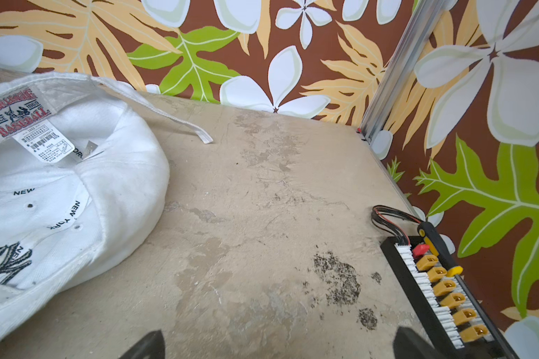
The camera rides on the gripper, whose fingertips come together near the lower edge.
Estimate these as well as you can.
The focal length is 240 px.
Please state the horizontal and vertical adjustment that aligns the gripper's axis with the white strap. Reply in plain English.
Relative to where the gripper currently aims, the white strap lies 6.7 inches to the left and 3.4 inches up.

